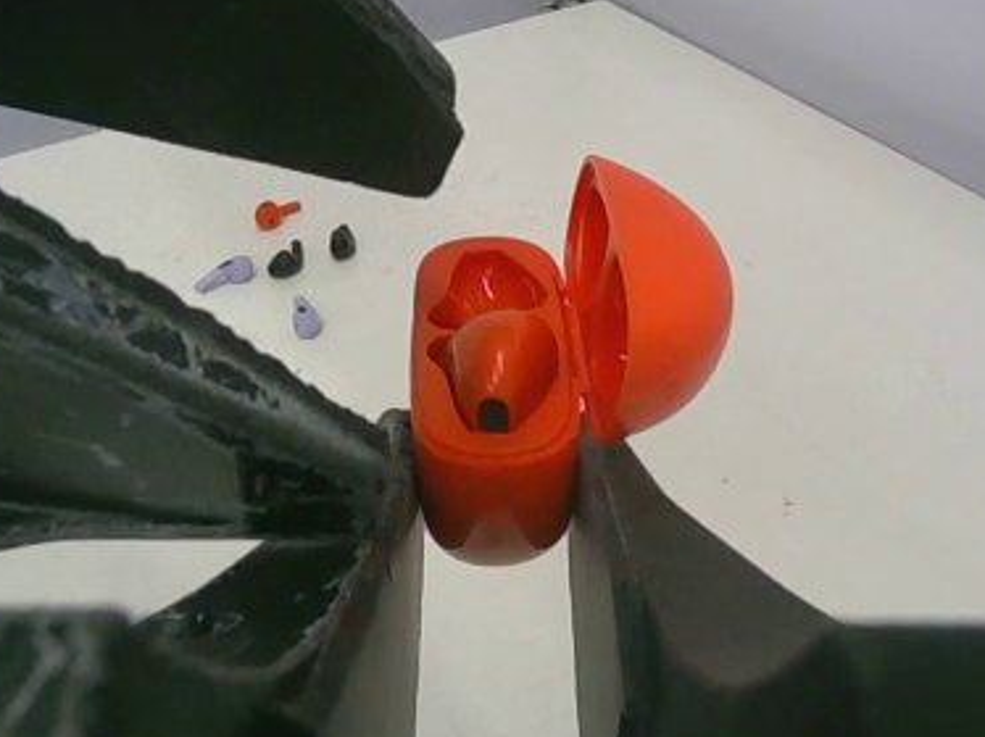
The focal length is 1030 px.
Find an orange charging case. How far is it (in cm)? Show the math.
Location: (535, 354)
Edges: (417, 477), (679, 200)
Span in the image = sqrt((679 - 417)**2 + (477 - 200)**2) = 381 px
True span ~ 4.6 cm
Depth = focal length * true span / span in the image = 1030 * 4.6 / 381 = 12.4 cm
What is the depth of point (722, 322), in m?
0.120
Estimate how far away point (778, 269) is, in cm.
57.5
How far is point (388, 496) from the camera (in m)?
0.110
